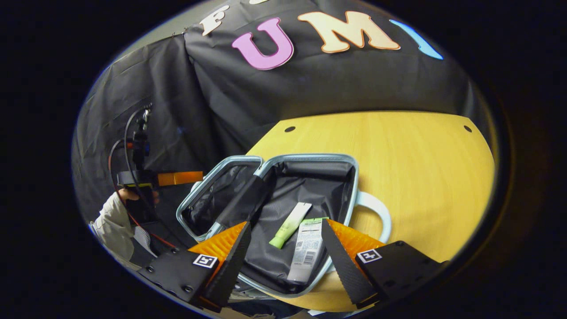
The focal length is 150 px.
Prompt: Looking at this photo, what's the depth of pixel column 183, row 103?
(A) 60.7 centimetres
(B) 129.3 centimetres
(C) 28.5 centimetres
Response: A

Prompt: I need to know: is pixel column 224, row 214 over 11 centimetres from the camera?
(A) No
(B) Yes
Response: B

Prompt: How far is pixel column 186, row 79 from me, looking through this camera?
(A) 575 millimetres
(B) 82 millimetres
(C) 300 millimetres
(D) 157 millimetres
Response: A

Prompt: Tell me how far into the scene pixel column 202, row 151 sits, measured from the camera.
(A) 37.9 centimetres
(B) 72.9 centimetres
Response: B

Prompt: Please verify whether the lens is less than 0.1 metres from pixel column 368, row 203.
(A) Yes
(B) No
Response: B

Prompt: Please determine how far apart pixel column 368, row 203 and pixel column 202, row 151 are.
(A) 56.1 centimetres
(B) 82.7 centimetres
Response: B

